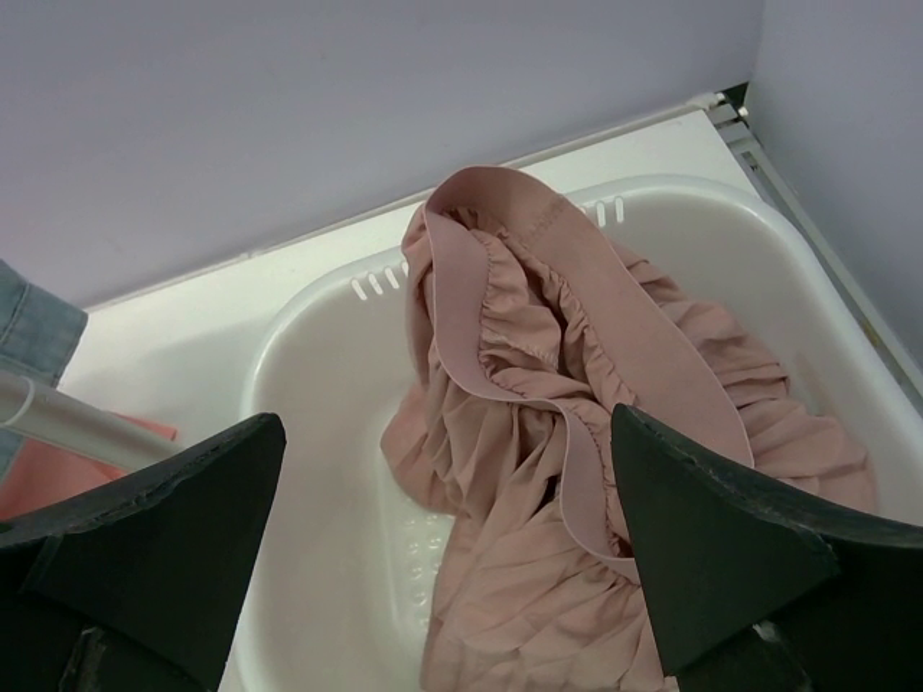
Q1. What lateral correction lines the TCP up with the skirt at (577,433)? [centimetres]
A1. 6.0 centimeters to the right

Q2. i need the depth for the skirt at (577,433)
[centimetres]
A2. 27.2 centimeters

